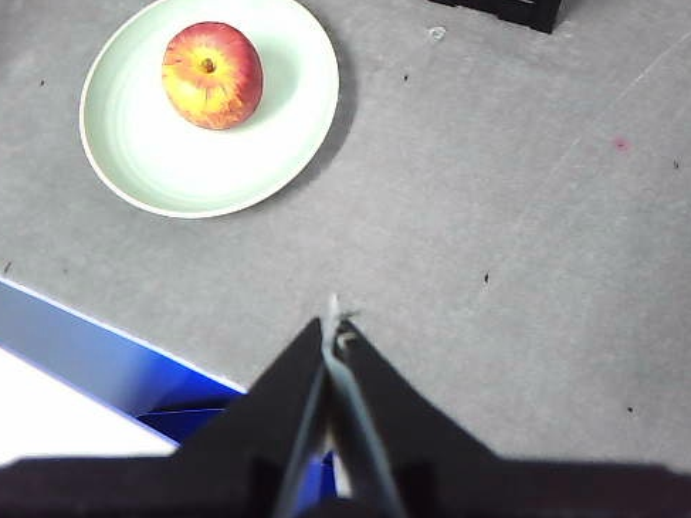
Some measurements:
Judging from the image, how far is the plate near (152, 156) from the apple near (210, 75)? Measure in cm. Round it.
Answer: About 9 centimetres
Depth reading at the apple? Measure in cm. Round it.
Answer: About 44 centimetres
Need depth of the plate from the camera. Measure in cm. Round it.
Answer: About 48 centimetres
Tell me the width of the apple in the real world. Measure in cm. Round it.
Answer: About 7 centimetres
